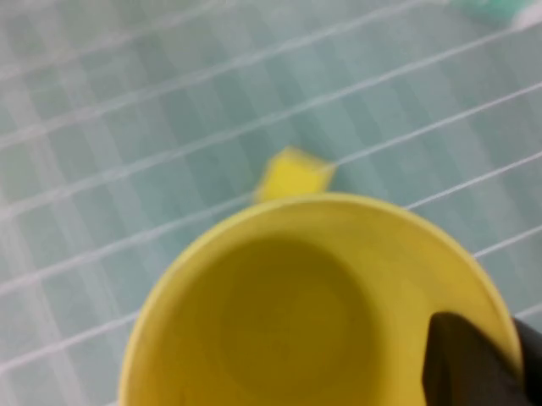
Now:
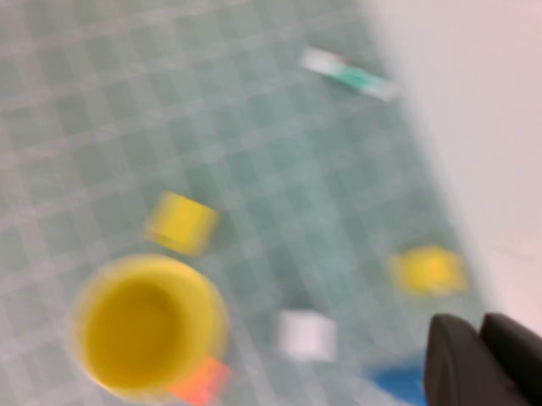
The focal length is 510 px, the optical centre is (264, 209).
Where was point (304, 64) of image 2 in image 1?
out of view
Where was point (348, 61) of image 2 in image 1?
out of view
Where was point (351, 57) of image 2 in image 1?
out of view
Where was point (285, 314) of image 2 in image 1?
hidden
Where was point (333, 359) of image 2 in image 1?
hidden
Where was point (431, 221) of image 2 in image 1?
out of view
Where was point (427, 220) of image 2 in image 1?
out of view
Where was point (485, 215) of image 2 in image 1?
out of view
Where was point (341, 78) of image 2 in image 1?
out of view
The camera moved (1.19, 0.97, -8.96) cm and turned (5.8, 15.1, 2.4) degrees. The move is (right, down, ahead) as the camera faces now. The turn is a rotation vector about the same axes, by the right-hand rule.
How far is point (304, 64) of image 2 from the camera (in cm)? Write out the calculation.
In image 1: out of view, so can't triangulate
Estimated depth ≈ 52.8 cm
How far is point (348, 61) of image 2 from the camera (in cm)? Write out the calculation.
In image 1: out of view, so can't triangulate
Estimated depth ≈ 54.6 cm
